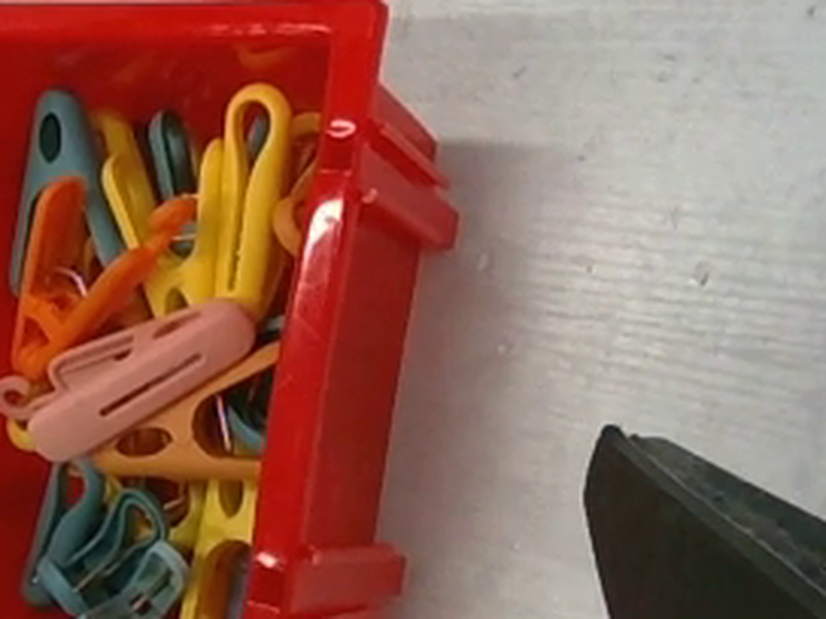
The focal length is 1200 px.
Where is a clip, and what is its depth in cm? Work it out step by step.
Pixel: (165, 447)
Edge pixels: (182, 398), (231, 478)
Apparent size = sqrt((231 - 182)**2 + (478 - 398)**2) = 94 px
Actual size ~ 2.2 cm
Distance = focal length * actual size / apparent size = 1200 * 2.2 / 94 = 28.1 cm
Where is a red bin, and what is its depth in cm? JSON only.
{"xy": [305, 578], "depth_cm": 24.0}
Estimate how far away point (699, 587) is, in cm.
11.3
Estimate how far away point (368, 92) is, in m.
0.246
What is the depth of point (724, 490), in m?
0.117
